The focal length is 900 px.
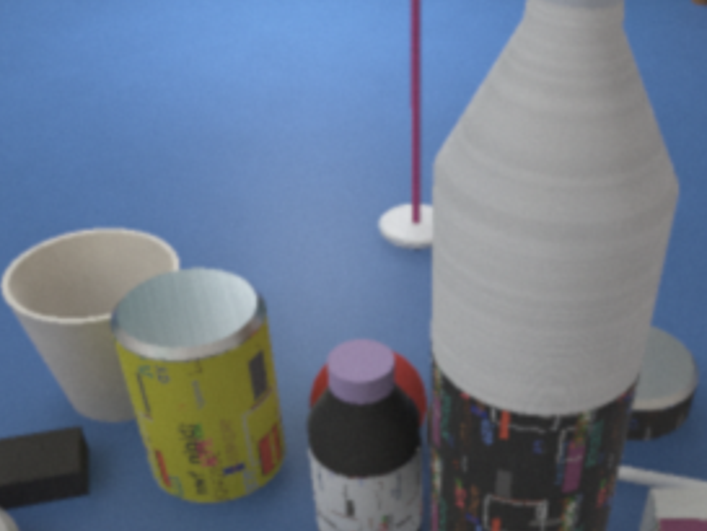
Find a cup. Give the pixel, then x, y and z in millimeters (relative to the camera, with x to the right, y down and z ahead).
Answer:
[84, 291], at (-160, 19, 590)

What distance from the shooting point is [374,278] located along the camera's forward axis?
2.231ft

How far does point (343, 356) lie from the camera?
41.5cm

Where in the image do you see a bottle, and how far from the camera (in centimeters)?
(366,462), 41.1 centimeters

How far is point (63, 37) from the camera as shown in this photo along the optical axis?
41.85 inches

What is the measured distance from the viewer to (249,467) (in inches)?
19.44

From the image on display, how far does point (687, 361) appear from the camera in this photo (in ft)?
1.748

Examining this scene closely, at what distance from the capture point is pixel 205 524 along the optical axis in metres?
0.493

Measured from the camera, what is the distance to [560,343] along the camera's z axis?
0.310m
